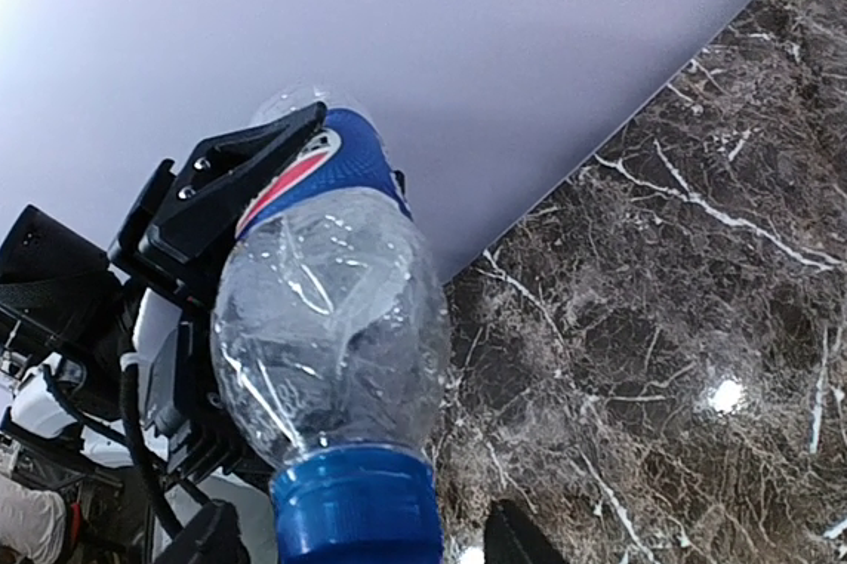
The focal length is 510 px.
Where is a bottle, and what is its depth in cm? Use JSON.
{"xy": [332, 316], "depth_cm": 10.6}
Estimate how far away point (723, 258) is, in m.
0.329
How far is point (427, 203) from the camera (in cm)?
56.0
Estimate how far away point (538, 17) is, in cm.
44.9
